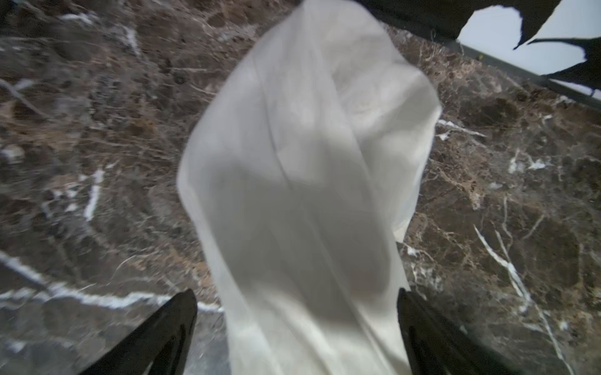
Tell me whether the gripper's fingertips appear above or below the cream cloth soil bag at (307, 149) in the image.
below

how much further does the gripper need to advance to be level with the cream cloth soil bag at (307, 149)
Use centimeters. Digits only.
2.7

